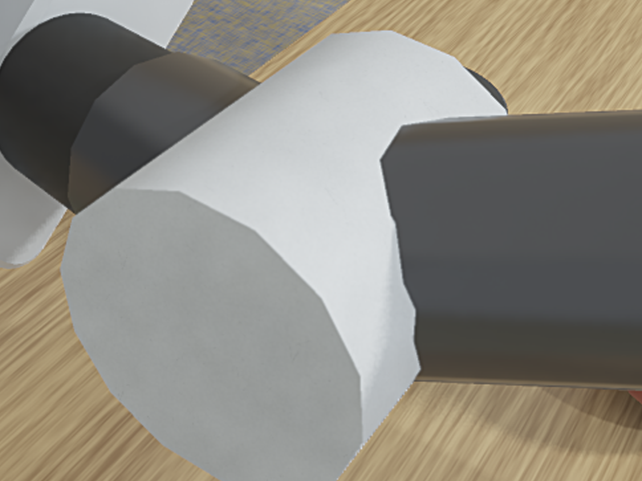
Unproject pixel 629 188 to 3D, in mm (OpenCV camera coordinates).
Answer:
(69, -12, 238)

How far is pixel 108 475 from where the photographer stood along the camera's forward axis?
44.4 cm

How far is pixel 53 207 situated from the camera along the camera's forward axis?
39.4cm

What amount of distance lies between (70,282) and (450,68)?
11.9cm

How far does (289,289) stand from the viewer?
0.23 m

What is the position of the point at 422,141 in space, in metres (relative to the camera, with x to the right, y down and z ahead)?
(0.025, -0.025, 0.264)

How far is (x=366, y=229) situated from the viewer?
247mm

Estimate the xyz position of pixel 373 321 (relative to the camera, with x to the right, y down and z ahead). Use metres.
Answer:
(0.012, 0.018, 0.242)

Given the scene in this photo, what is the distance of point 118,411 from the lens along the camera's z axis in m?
0.47

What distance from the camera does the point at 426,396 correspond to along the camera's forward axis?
50.2 cm

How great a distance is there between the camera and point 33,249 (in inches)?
15.58

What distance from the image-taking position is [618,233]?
23.6 cm

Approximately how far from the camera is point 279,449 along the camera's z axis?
26.6 cm

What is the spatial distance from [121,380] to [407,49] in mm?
122
